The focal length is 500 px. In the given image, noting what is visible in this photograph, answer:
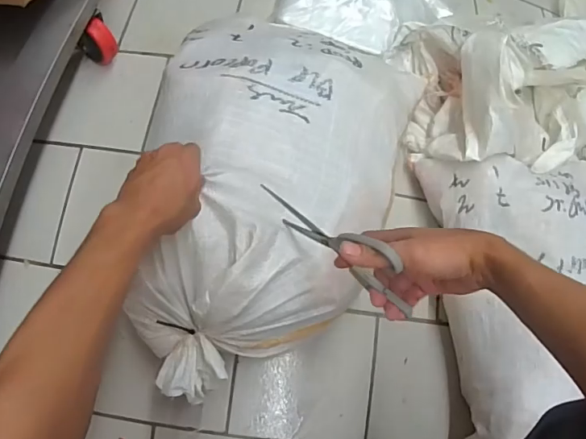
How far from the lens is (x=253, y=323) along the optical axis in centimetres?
55.7

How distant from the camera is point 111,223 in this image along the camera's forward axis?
0.39 meters

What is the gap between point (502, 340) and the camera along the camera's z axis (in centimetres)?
61.2

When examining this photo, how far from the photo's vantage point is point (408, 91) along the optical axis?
2.499 feet

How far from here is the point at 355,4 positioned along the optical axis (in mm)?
927

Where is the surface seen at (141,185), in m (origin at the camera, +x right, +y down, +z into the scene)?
(-0.136, -0.032, 0.435)

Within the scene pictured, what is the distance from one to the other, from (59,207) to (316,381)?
0.49 m

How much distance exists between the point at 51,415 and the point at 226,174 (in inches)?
14.38

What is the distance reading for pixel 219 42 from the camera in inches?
27.16

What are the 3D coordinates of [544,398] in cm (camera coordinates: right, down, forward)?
(33.1, 22.7, 55.8)

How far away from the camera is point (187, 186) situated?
0.46 m

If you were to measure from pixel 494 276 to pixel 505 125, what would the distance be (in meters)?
0.39

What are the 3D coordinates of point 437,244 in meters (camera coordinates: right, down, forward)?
(0.120, 0.020, 0.400)

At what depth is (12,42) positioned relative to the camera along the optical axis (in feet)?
2.06

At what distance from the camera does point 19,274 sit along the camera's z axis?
0.69 meters
